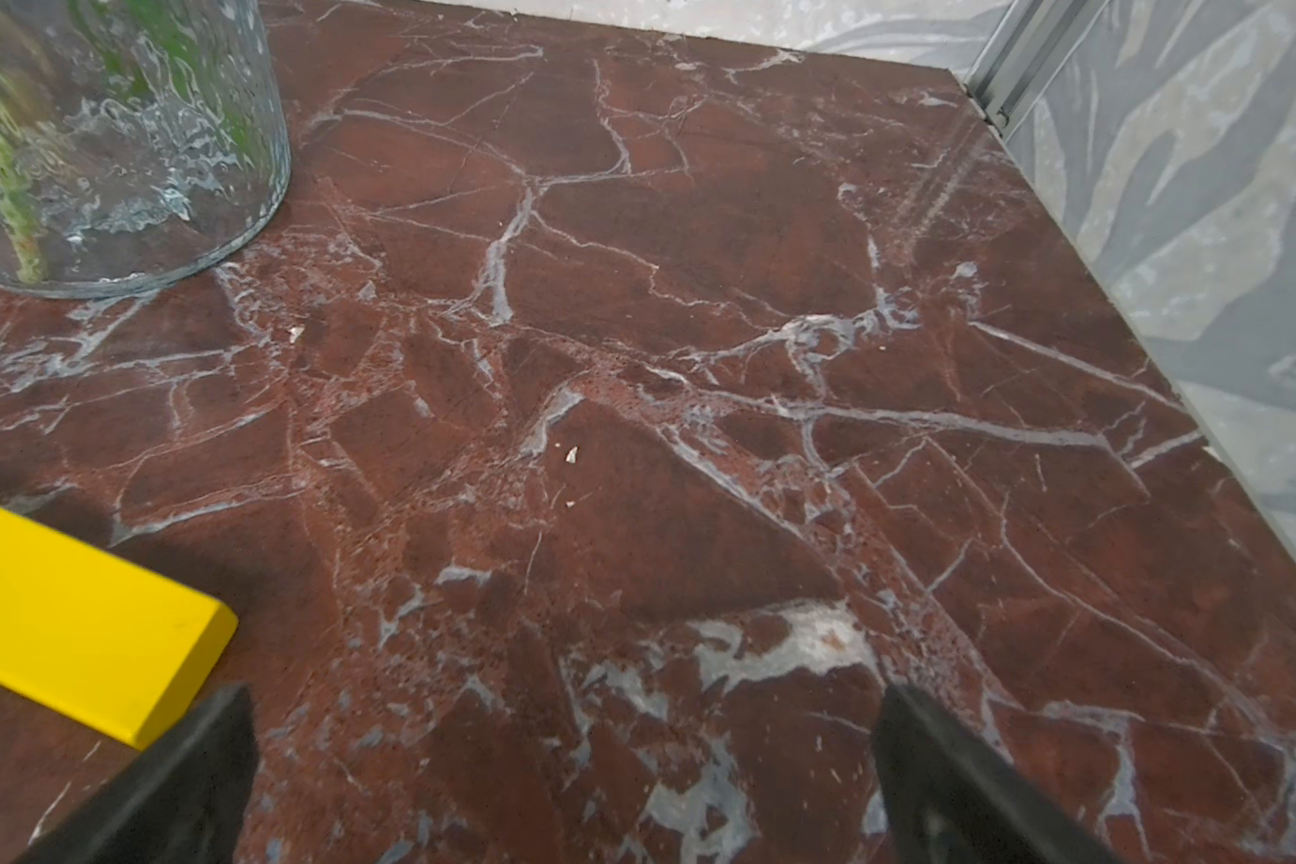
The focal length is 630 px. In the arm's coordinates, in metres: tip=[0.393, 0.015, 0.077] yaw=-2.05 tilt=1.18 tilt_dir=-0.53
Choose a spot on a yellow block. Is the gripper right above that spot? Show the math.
Yellow block: at (9, 598)
Going straight down, the gripper lands at: (531, 793)
Error right in the picture ≈ -0.126 m
Error up in the picture ≈ 0.032 m
Picture right, in the arm's axes = (cos(yaw), sin(yaw)) = (cos(-2.05), sin(-2.05)) = (-0.461, -0.887)
Picture up, in the arm's axes = (-sin(yaw), cos(yaw)) = (0.887, -0.461)
Move = error right × picture right + error up × picture up = -0.126 × (-0.461, -0.887) + 0.032 × (0.887, -0.461) = (0.086, 0.097) m
New position = tip + move = (0.393, 0.015) + (0.086, 0.097) = (0.479, 0.112) m
Distance to move = √(0.086² + 0.097²) = 0.130 m
Lined up (within 0.02 m)? 0.130 ≥ 0.02, so no
